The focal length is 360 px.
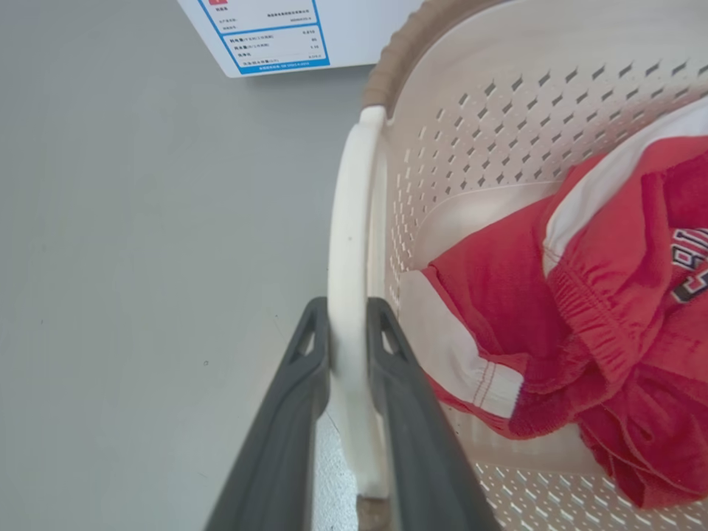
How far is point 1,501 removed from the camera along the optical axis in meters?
0.286

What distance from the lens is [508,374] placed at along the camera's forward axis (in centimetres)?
17.1

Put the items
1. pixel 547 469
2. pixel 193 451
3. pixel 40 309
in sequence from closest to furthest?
1. pixel 547 469
2. pixel 193 451
3. pixel 40 309

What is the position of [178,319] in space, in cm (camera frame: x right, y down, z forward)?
(-14.2, 4.3, 29.1)

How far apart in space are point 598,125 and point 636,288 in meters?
0.085

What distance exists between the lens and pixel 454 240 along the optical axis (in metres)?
0.239

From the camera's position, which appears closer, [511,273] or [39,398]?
[511,273]

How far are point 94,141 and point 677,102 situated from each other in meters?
0.453

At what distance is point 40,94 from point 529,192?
0.491 metres

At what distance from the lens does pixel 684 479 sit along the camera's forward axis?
0.535 feet

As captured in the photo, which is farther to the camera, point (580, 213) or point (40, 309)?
point (40, 309)

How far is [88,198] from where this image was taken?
0.334 metres

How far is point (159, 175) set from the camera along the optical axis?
0.324 meters

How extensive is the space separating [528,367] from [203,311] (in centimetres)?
23.5

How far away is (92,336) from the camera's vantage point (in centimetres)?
30.3

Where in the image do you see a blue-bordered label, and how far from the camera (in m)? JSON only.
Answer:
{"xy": [268, 34], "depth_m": 0.221}

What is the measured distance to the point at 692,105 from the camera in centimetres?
15.5

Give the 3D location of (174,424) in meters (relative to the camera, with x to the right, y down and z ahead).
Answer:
(-0.136, 0.120, 0.273)

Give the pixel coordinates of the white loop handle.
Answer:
[349,222]
